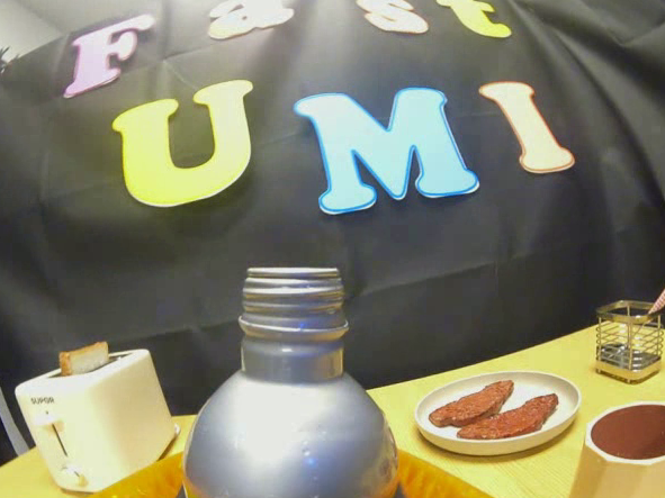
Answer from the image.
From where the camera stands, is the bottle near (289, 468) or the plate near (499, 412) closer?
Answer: the bottle
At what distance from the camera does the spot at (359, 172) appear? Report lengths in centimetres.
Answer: 69.2 centimetres
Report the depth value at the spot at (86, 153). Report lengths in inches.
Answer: 26.3 inches
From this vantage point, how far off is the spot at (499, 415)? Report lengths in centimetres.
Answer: 35.2 centimetres
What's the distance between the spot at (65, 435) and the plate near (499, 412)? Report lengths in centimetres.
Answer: 49.2 centimetres
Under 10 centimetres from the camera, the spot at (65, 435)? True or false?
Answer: false
